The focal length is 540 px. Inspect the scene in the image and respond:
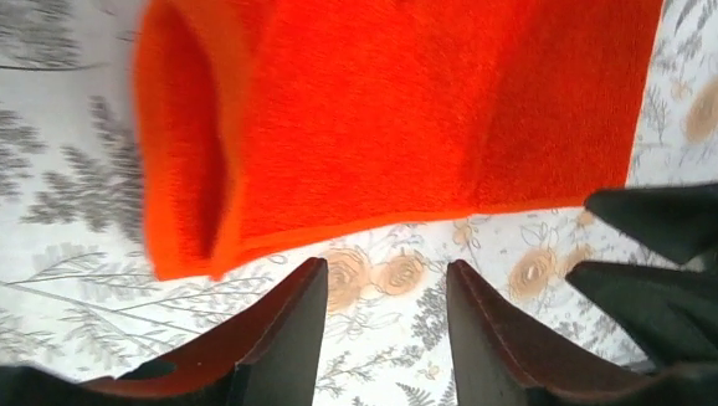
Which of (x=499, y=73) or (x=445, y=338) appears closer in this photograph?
(x=499, y=73)

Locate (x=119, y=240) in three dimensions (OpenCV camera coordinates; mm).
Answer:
(-95, 15, 221)

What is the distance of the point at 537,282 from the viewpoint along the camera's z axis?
358 mm

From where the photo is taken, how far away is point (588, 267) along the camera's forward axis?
19.5 cm

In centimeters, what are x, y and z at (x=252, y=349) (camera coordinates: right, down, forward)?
(-1.6, 2.3, 8.5)

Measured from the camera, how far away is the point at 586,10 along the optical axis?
242mm

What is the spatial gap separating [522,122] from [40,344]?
234 mm

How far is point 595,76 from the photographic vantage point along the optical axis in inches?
10.36

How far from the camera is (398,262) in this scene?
0.960ft

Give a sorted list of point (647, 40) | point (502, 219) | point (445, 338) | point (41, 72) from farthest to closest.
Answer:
point (445, 338)
point (502, 219)
point (647, 40)
point (41, 72)

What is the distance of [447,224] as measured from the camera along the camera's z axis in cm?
29.7

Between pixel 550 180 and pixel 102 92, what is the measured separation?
213mm

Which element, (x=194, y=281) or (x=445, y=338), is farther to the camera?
(x=445, y=338)

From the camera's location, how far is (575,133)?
0.28 meters

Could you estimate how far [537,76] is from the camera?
0.25m

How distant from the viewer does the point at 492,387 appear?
0.08 metres

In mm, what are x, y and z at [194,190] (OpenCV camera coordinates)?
(-60, -5, 200)

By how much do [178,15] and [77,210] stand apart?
0.286 feet

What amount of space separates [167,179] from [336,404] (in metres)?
0.19

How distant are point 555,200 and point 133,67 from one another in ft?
0.71

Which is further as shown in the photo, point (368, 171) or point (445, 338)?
point (445, 338)

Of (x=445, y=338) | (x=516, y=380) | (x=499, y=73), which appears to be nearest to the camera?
(x=516, y=380)

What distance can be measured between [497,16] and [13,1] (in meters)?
0.17
